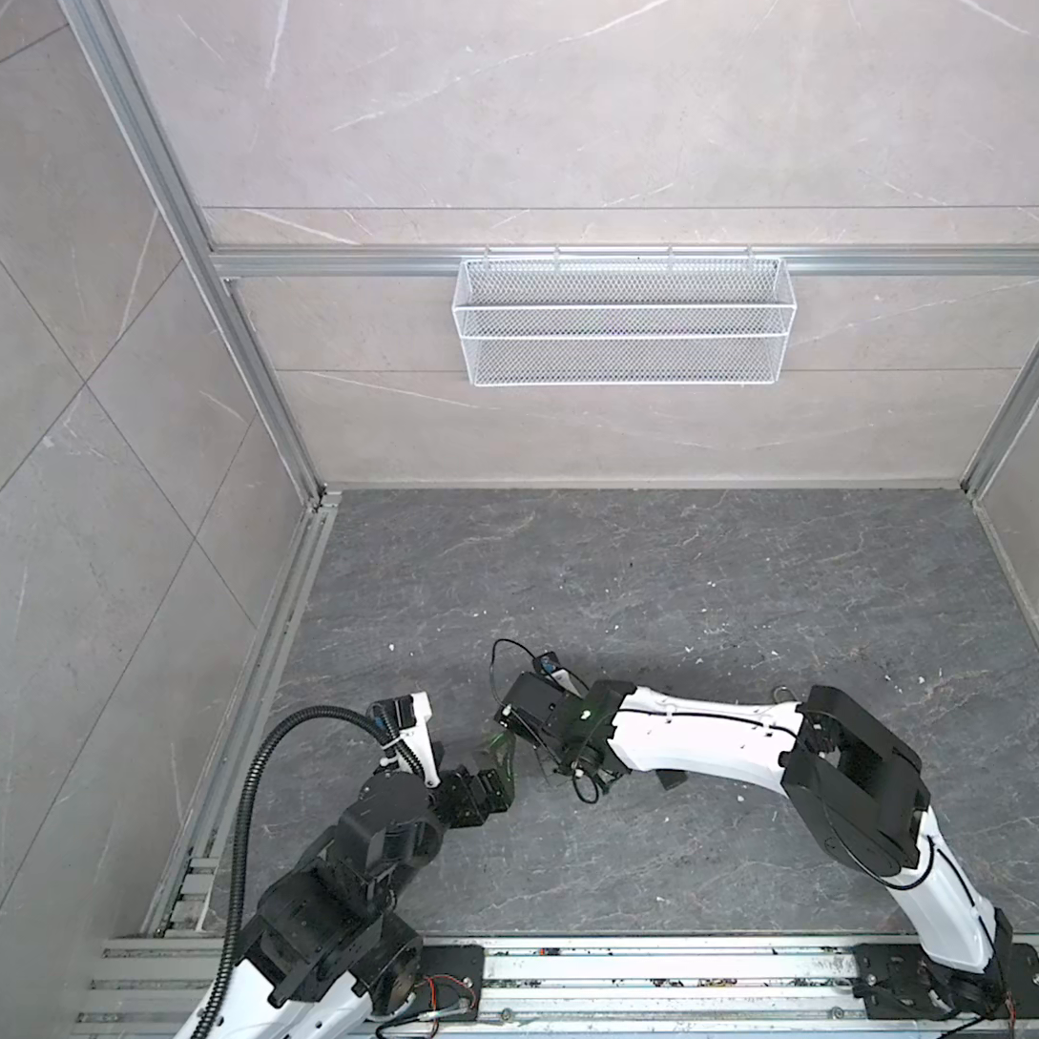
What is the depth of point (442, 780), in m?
0.66
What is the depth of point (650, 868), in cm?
83.1
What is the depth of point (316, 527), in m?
1.21
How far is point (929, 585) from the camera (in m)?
1.10
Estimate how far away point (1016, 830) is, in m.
0.86
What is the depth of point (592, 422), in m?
1.17
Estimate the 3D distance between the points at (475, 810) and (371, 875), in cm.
13.1
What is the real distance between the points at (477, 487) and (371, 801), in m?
0.74
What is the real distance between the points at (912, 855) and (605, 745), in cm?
26.2
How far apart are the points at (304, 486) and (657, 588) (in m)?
0.65
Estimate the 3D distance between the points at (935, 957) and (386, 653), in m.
0.77
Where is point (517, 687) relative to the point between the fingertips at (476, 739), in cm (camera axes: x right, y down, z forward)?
5.3, -7.0, -5.8
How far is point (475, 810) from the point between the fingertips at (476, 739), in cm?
11.1
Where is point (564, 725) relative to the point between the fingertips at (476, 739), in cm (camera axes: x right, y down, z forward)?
10.2, -3.3, -6.7
